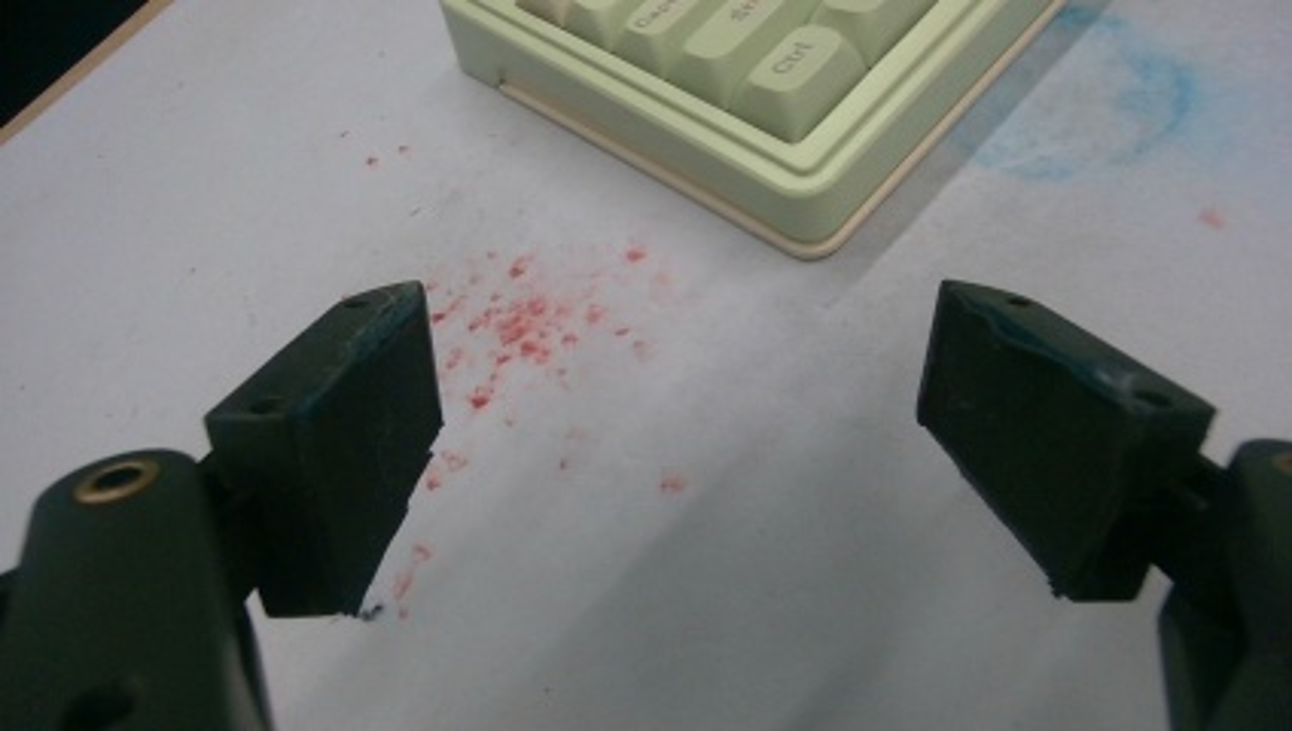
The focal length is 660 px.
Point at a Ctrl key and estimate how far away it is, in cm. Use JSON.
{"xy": [805, 74], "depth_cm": 12.6}
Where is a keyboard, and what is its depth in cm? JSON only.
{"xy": [778, 102], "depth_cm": 12.8}
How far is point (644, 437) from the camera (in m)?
0.136
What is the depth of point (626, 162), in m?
0.174
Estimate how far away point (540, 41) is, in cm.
16.6
